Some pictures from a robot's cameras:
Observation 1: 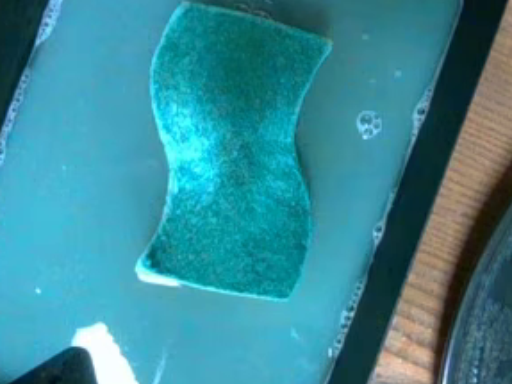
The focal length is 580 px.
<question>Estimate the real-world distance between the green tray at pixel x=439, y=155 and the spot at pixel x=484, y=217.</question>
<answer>5.1 centimeters.</answer>
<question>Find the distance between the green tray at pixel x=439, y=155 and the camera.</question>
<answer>25.1 centimeters.</answer>
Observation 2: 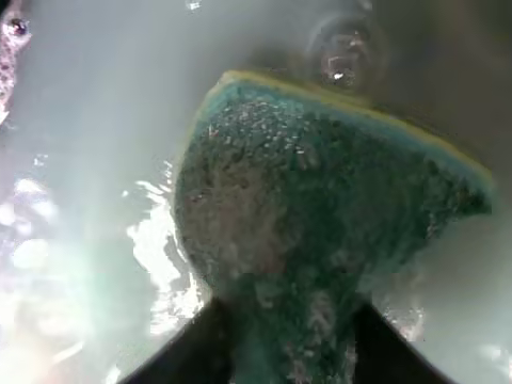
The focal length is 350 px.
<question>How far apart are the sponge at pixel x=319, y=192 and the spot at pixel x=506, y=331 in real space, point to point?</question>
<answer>7.2 centimeters.</answer>
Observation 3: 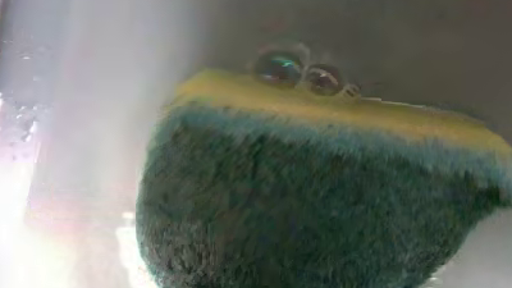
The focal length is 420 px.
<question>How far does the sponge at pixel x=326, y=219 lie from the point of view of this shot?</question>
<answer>7.3 centimeters.</answer>
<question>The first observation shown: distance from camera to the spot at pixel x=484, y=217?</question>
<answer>27.9 centimeters.</answer>
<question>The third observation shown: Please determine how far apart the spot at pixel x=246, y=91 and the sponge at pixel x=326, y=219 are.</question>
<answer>2.8 centimeters.</answer>
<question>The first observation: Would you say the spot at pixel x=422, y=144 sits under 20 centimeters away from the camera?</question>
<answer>Nope.</answer>
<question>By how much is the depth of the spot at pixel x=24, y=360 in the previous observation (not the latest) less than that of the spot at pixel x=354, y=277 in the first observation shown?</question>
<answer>15.4 centimeters.</answer>
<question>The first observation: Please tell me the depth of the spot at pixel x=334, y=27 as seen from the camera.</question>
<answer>26.4 centimeters.</answer>
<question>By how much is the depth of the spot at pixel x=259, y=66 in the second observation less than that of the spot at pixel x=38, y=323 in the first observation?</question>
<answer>18.3 centimeters.</answer>
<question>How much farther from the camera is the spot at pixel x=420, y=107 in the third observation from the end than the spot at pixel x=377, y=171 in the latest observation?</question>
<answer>19.9 centimeters.</answer>
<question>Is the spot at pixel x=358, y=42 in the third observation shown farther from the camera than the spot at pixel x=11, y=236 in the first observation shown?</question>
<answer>Nope.</answer>
